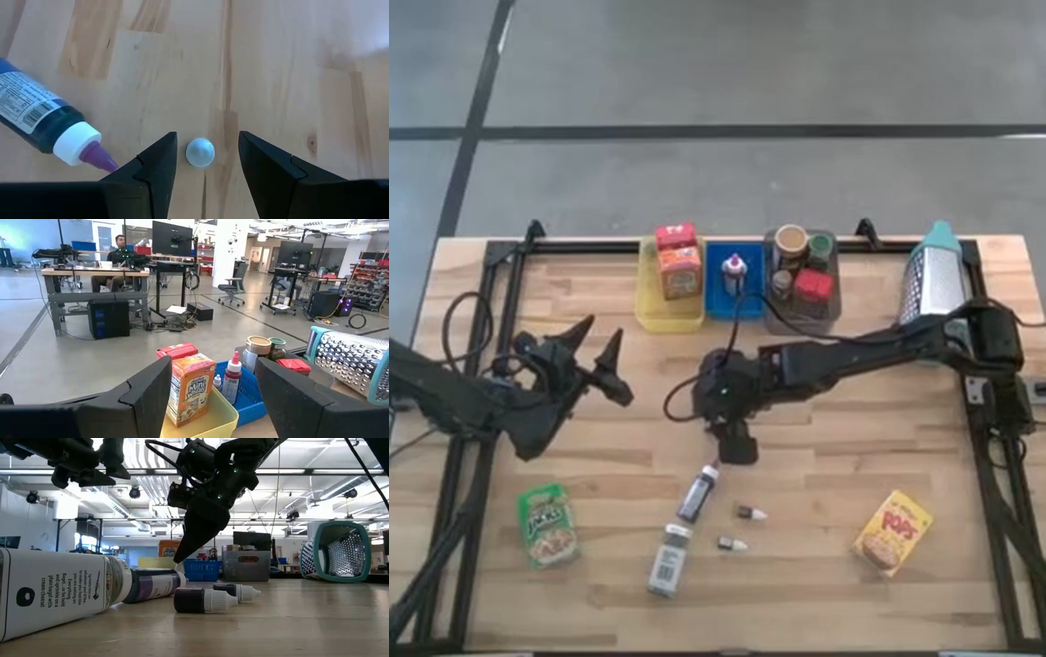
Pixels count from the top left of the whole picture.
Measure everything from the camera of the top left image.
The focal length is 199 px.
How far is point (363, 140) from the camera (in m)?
0.158
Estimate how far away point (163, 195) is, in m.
0.077
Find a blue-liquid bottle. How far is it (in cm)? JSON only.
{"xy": [42, 122], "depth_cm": 12.2}
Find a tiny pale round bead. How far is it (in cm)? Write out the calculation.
Location: (199, 151)
Edges: (200, 137), (200, 167)
Size in the image = 167 − 137 = 30 px
True size ≈ 2.2 cm
Distance = focal length × true size ÷ size in the image = 199 × 2.2 ÷ 30 = 14.6 cm
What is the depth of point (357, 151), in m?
0.156
